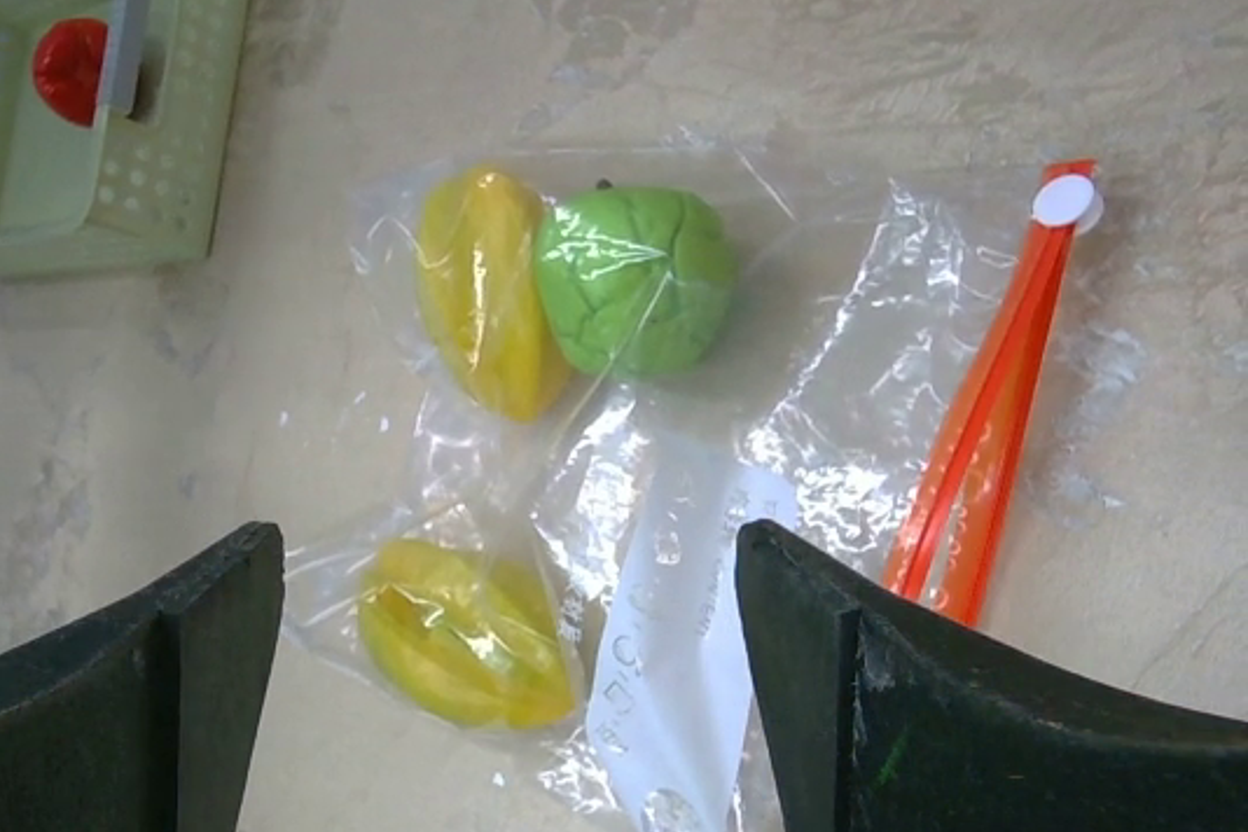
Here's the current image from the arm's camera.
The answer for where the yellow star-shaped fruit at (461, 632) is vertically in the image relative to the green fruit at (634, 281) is down.
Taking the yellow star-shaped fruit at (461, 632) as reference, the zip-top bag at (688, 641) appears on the right side in the photo.
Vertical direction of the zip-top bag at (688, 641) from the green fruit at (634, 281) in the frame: down
